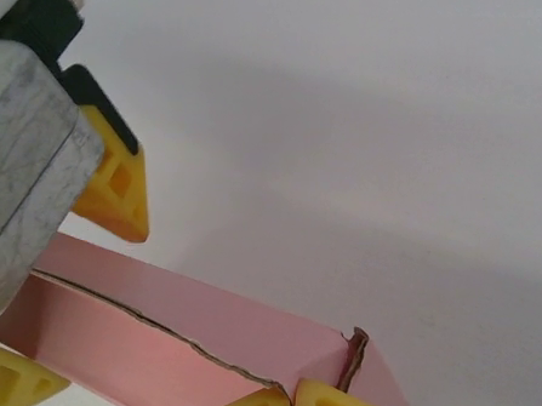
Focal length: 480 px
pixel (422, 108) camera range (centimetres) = 27
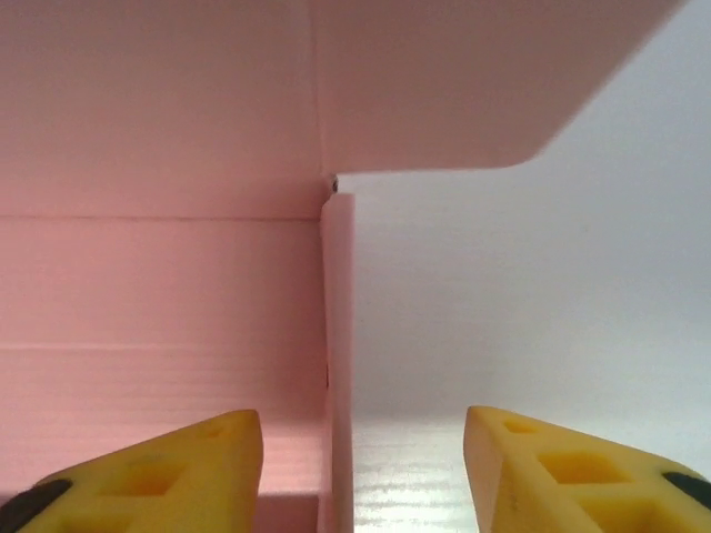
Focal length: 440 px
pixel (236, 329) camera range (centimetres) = 12
